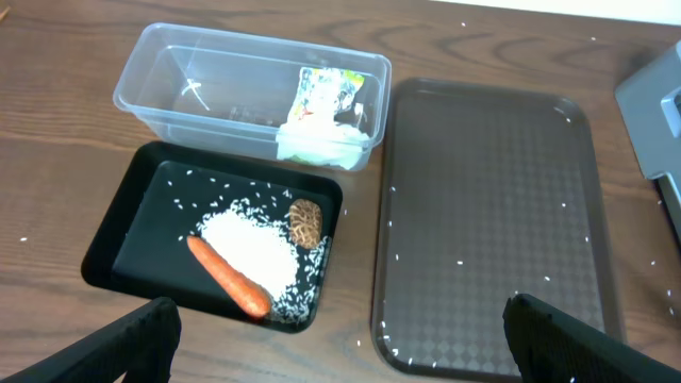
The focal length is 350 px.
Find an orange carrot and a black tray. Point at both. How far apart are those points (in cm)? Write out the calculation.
Orange carrot: at (245, 290), depth ≈ 39.1 cm
Black tray: at (140, 264), depth ≈ 42.0 cm
Offset across the image ≈ 13.9 cm
Depth offset = 42.0 - 39.1 = 2.9 cm
Distance = sqrt(offset across the image^2 + depth offset^2) = sqrt(13.9^2 + 2.9^2) = 14.2 cm
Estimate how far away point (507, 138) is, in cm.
50.9
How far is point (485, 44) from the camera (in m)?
0.58
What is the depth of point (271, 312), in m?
0.41
